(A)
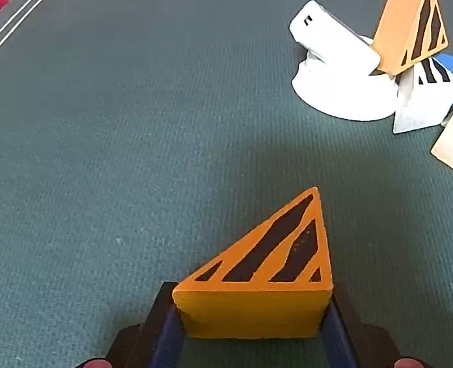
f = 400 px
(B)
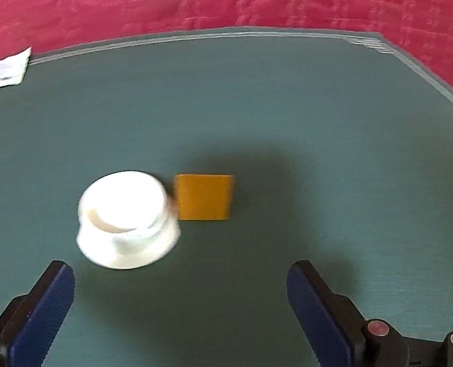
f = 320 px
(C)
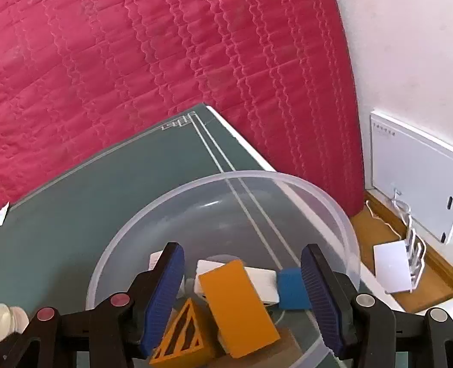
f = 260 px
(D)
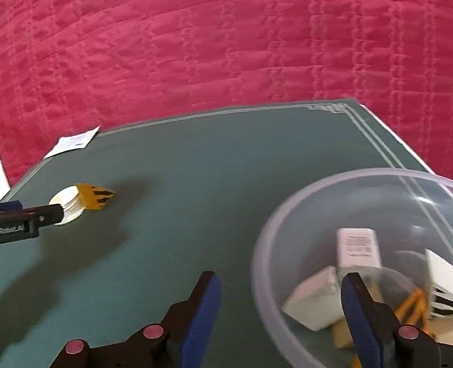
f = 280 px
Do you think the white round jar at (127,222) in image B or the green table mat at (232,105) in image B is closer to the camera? The white round jar
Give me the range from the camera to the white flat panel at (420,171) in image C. Approx. 0.650 m
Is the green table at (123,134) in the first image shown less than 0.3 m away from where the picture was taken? Yes
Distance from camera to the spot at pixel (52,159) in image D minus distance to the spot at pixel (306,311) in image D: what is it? Approx. 0.442 m
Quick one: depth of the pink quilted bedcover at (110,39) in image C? Approx. 0.539 m
